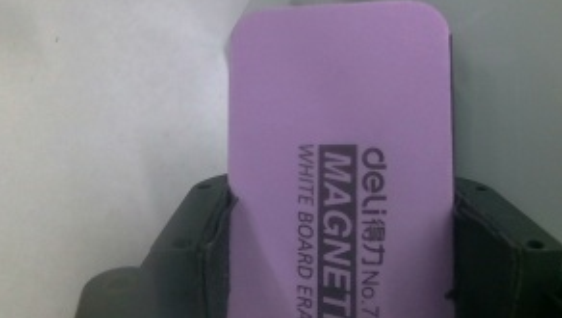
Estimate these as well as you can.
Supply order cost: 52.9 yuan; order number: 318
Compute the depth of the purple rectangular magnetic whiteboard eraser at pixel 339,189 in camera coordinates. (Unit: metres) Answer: Around 0.08m.
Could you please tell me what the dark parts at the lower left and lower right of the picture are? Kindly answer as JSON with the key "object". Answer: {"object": "gripper fingers"}
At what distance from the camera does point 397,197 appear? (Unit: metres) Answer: Looks like 0.08m.
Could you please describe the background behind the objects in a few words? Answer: Plain pale white and grey surfaces
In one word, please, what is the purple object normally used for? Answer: Erasing
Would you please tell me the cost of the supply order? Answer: The supply order costs 52.9 yuan.
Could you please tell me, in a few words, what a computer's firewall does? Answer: Blocks unwanted network traffic
